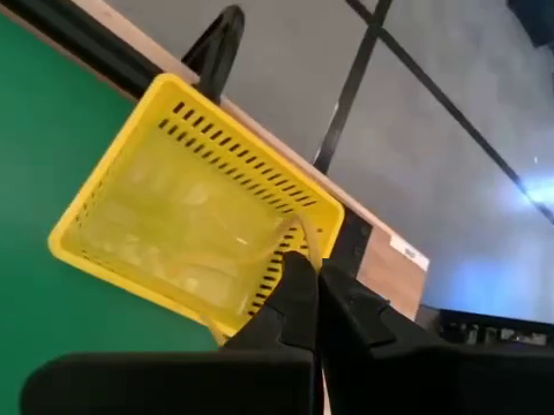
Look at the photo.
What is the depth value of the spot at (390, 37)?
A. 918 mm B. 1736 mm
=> B
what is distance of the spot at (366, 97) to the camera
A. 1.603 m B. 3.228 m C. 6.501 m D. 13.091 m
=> A
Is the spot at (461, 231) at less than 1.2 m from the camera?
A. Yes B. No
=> B
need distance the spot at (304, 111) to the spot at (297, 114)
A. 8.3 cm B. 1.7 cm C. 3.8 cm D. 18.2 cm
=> C
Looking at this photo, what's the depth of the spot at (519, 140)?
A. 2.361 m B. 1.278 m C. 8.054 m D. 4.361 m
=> A
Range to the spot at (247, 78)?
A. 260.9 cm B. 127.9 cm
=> B
